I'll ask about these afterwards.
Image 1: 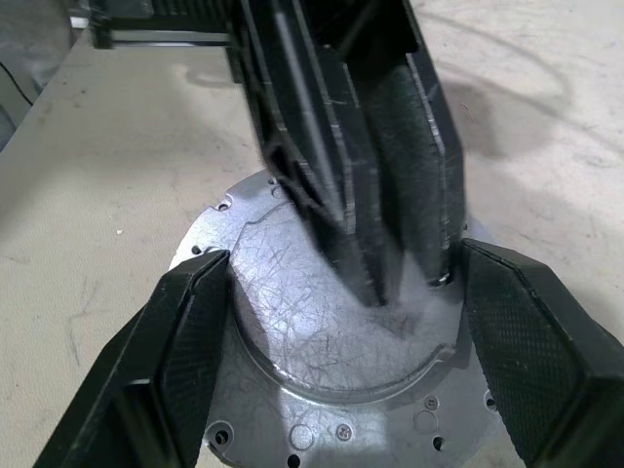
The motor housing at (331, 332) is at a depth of 9.2 centimeters.
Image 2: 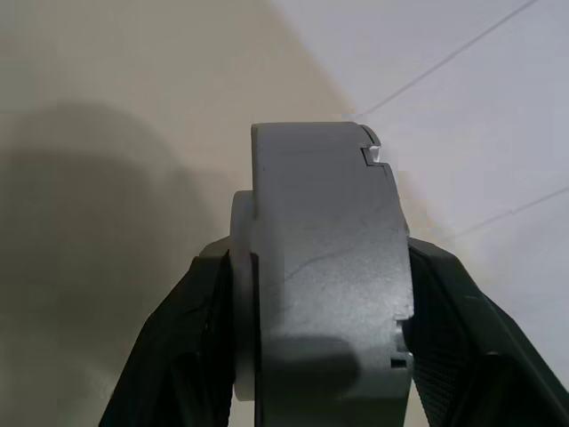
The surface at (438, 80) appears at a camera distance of 49.4 centimeters.
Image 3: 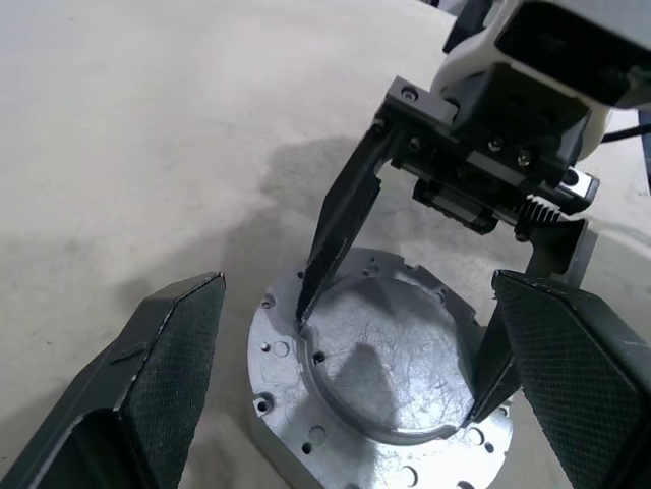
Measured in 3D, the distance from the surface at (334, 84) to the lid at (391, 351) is 24.1 centimeters.
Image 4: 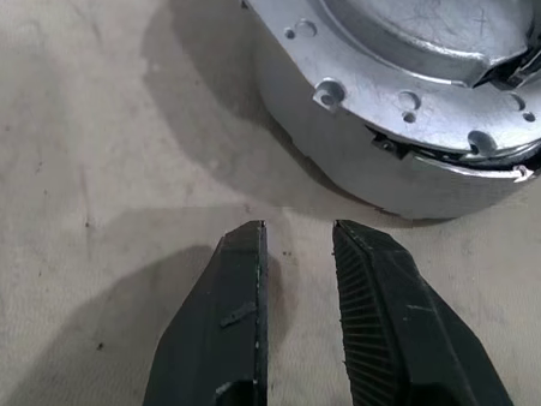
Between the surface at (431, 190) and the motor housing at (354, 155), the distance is 2.0 centimeters.
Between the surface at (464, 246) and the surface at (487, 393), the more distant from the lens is the surface at (464, 246).
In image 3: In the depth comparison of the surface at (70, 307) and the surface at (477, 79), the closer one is the surface at (477, 79).
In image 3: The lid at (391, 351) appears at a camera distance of 13.3 centimeters.
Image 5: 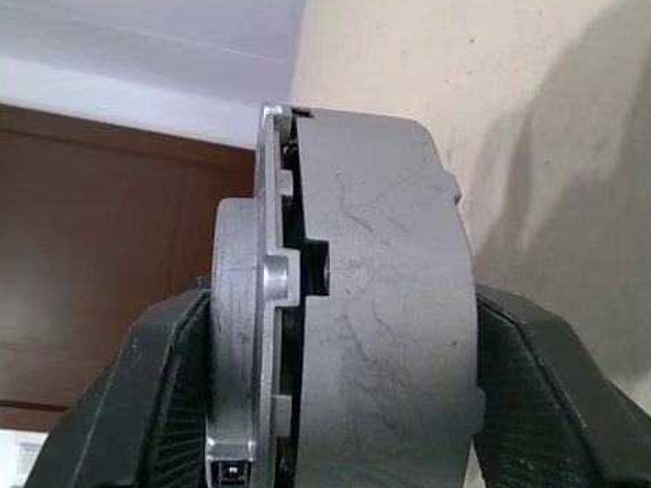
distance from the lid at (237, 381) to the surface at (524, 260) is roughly 11.0 centimeters
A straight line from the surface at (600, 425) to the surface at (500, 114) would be 14.5 centimeters long.
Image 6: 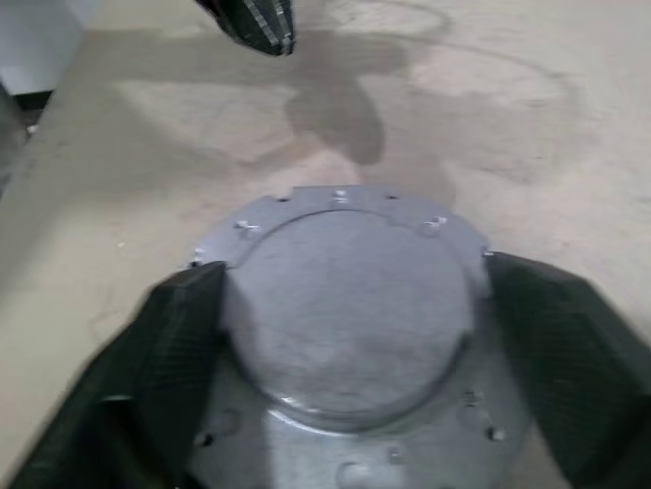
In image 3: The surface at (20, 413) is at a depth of 13.3 centimeters.
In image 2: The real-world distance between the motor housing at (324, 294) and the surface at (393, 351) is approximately 1.6 centimeters.
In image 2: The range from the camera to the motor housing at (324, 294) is 6.6 centimeters.
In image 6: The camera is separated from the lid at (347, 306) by 9.3 centimeters.
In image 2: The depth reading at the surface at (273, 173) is 7.8 centimeters.
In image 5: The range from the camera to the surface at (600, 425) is 6.5 centimeters.
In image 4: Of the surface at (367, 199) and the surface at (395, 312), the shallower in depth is the surface at (395, 312).
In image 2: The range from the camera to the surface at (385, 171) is 8.0 centimeters.
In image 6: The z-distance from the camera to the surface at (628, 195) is 14.6 centimeters.
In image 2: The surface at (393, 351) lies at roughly 6.4 centimeters from the camera.
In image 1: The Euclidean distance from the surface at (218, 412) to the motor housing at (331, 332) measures 3.2 centimeters.
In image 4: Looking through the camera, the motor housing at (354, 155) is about 11.0 centimeters away.
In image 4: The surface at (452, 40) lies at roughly 10.6 centimeters from the camera.
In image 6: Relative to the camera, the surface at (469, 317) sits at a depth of 9.0 centimeters.
